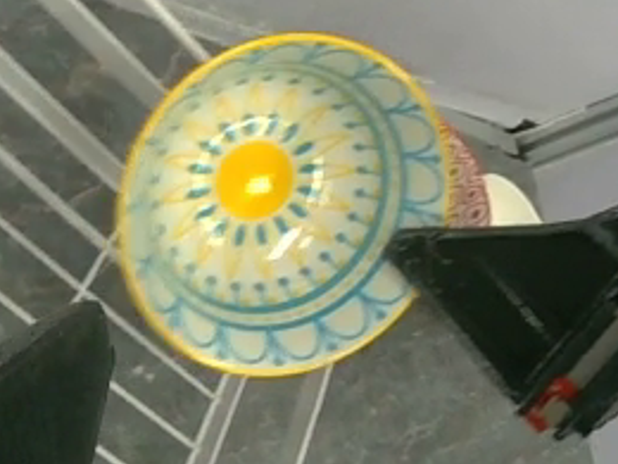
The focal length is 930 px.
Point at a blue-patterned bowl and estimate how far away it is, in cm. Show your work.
Location: (274, 177)
Opposite edges: (209, 366), (351, 43)
Apparent size = √((351 − 209)² + (366 − 43)²) = 353 px
True size ≈ 12.2 cm
Depth = focal length × true size ÷ apparent size = 930 × 12.2 ÷ 353 = 32.1 cm
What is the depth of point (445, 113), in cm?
81.0
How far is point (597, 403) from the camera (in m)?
0.288
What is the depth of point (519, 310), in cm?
32.1
